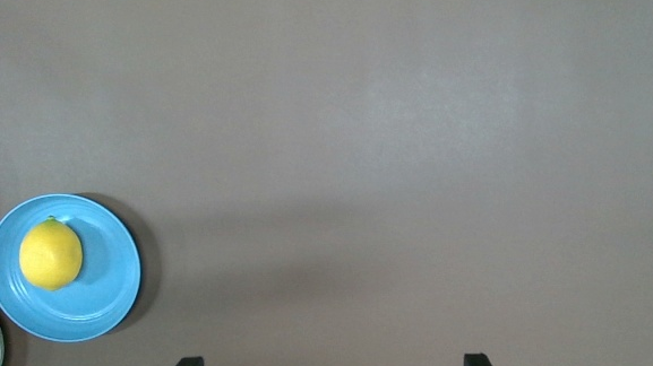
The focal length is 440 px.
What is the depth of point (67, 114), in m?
0.563
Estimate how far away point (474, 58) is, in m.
0.555
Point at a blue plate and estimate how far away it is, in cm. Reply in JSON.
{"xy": [108, 292], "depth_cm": 57.6}
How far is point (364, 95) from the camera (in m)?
0.561
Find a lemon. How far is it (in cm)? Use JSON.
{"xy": [50, 254], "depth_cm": 52.7}
